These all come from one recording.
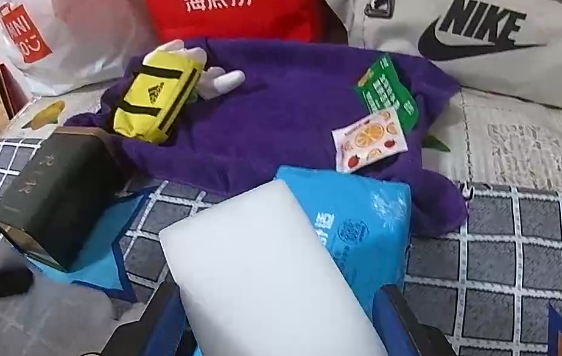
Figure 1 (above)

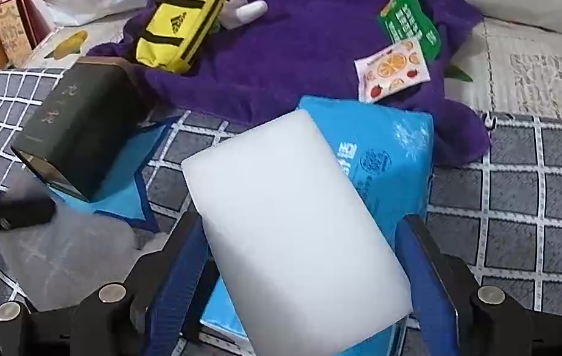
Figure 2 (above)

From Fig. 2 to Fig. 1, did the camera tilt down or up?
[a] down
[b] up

b

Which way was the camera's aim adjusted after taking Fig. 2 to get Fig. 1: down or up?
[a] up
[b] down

a

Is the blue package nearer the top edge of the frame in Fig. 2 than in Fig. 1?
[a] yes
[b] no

a

